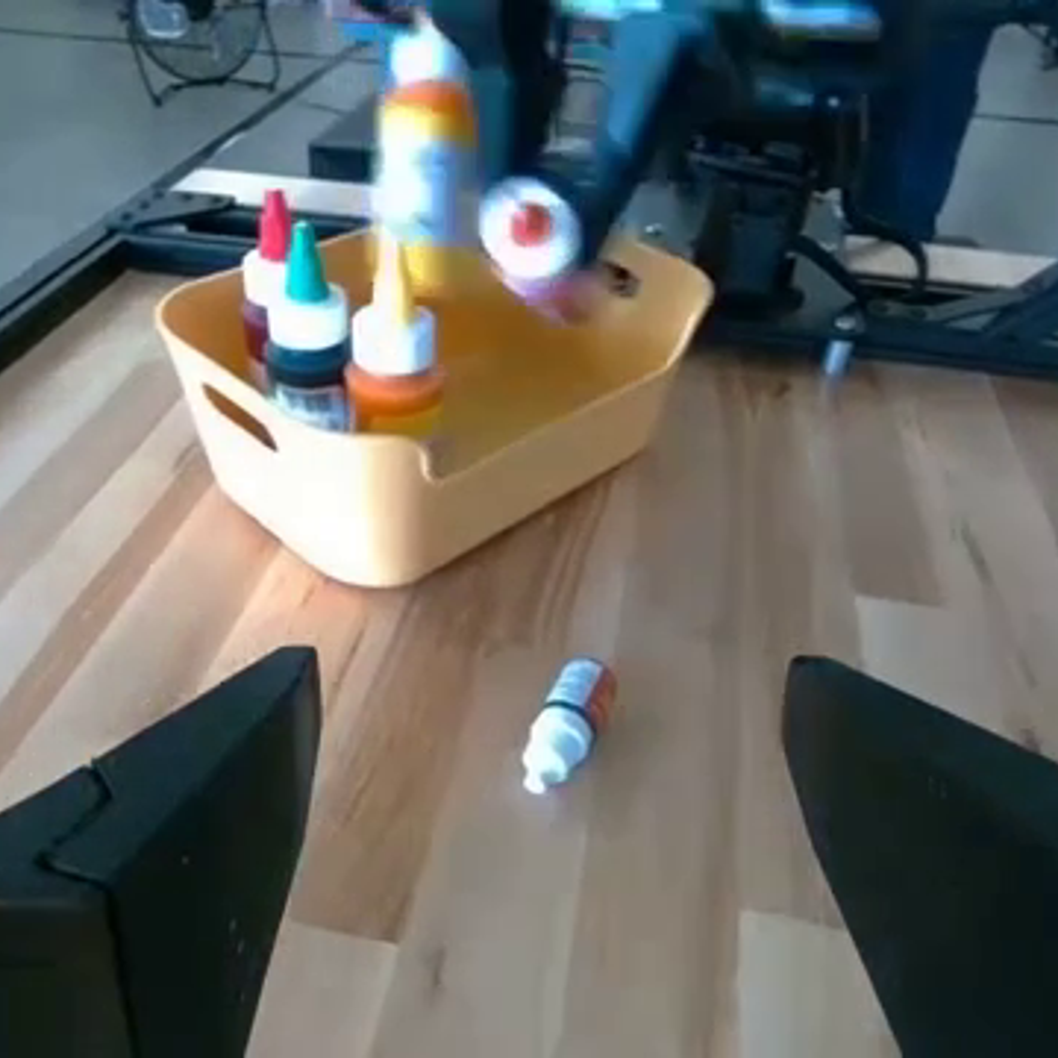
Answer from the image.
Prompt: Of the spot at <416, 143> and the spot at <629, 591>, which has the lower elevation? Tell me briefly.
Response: Of the spot at <416, 143> and the spot at <629, 591>, the spot at <629, 591> is lower.

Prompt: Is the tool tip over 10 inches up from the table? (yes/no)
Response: no

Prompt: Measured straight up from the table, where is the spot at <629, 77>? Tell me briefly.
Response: The spot at <629, 77> is 6.8 inches above the table.

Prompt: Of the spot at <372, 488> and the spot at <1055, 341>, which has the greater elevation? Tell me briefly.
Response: Of the spot at <372, 488> and the spot at <1055, 341>, the spot at <372, 488> is higher.

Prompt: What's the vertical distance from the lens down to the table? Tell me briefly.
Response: The lens's height over the table is 9.5 inches.

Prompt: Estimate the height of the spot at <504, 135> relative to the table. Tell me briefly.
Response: Relative to the table, the height of the spot at <504, 135> is 6.0 inches.

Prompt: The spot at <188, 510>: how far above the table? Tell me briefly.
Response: The spot at <188, 510> is 0.0 inches above the table.

